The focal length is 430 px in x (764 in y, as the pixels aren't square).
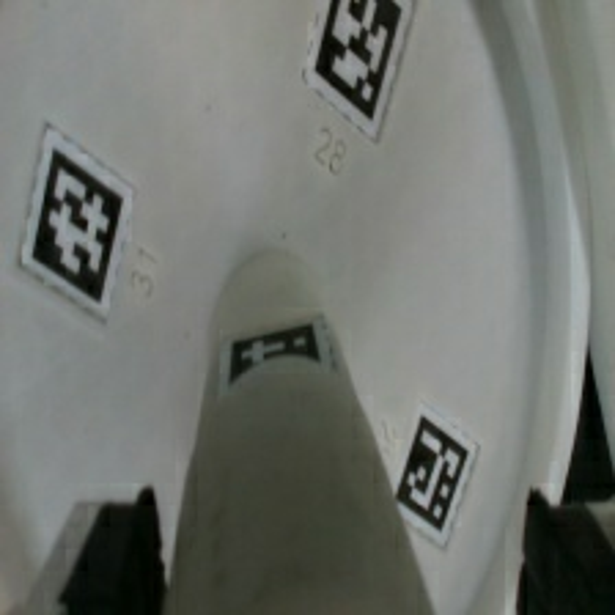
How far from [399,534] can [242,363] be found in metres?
0.045

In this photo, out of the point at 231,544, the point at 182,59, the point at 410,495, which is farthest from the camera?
the point at 410,495

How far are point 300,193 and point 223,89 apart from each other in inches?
1.12

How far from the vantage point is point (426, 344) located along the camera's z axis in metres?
0.148

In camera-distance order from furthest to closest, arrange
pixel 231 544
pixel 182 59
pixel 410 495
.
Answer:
pixel 410 495, pixel 182 59, pixel 231 544

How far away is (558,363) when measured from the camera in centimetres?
14.5

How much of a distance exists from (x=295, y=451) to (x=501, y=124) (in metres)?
0.107

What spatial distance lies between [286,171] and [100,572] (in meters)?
0.085

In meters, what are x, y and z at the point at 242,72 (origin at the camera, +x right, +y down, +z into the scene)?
(-0.020, -0.038, 0.127)

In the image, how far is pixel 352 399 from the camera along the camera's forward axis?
84 millimetres

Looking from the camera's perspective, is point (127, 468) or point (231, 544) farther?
point (127, 468)

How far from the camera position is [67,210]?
127 mm

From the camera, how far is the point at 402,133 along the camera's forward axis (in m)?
0.136

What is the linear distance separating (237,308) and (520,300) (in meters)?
0.096

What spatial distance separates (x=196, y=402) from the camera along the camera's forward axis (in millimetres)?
141

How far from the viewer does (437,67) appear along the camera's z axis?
134 mm

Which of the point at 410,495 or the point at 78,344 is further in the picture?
the point at 410,495

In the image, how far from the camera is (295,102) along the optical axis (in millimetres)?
130

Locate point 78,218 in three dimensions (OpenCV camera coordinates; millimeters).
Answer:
(-69, -14, 128)

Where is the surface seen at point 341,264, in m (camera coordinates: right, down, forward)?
(0.010, -0.007, 0.140)

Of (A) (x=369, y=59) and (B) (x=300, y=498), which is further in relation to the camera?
(A) (x=369, y=59)

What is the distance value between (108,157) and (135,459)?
0.055 metres

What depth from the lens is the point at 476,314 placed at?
0.149 m
